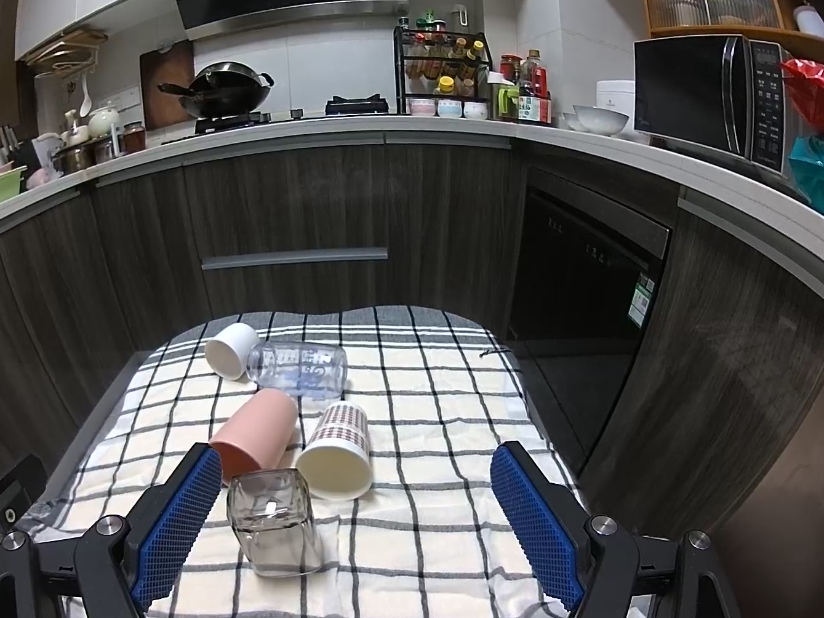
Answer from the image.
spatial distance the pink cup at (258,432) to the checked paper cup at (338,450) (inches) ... 3
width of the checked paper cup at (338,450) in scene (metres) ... 0.07
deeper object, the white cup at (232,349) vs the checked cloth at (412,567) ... white cup
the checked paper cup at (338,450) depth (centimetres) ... 33
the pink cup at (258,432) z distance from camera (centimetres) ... 35
